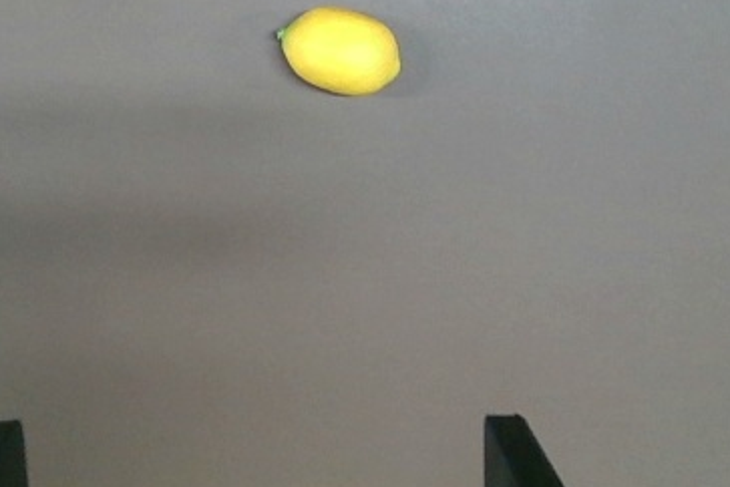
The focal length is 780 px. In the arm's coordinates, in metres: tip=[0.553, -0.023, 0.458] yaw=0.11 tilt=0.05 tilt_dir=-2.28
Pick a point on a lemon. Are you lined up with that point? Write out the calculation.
Lemon: pixel (336, 49)
Going straight down, the gripper lands at: (311, 131)
Gap right in the picture ≈ 0.020 m
Gap up in the picture ≈ 0.065 m
Picture right, in the arm's axes = (cos(yaw), sin(yaw)) = (cos(0.11), sin(0.11)) = (0.994, 0.110)
Picture up, in the arm's axes = (-sin(yaw), cos(yaw)) = (-0.110, 0.994)
Move = gap right · picture right + gap up · picture up = 0.020 · (0.994, 0.110) + 0.065 · (-0.110, 0.994) = (0.013, 0.067) m
New position = tip + move = (0.553, -0.023) + (0.013, 0.067) = (0.566, 0.044) m
Distance to move = √(0.013² + 0.067²) = 0.068 m
Lined up (within 0.02 m)? 0.068 ≥ 0.02, so no
